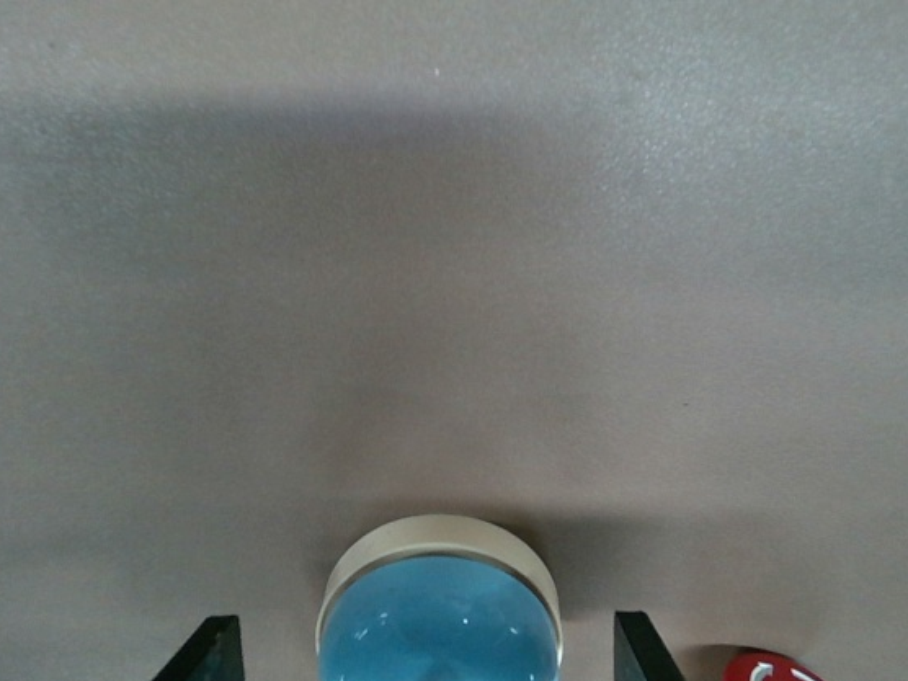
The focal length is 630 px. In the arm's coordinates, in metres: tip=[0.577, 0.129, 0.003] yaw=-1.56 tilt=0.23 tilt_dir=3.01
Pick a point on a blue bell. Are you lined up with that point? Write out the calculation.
Blue bell: pixel (443, 652)
Where the gripper would land: (427, 624)
Error right in the image ≈ 0.005 m
Error up in the image ≈ 0.014 m, ignoring height (the point only appears below the landing spot because of the viewpoint)
Image right, in the arm's axes = (cos(yaw), sin(yaw)) = (cos(-1.56), sin(-1.56)) = (0.011, -1.000)
Image up, in the arm's axes = (-sin(yaw), cos(yaw)) = (1.000, 0.011)
Move = error right * image right + error up * image up = 0.005 * (0.011, -1.000) + 0.014 * (1.000, 0.011) = (0.014, -0.005) m
Goal = tip + move = (0.577, 0.129) + (0.014, -0.005) = (0.591, 0.124) m
Length of the move = sqrt(0.014^2 + (-0.005)^2) = 0.015 m
Lined up (within 0.02 m)? 0.015 < 0.02, so yes
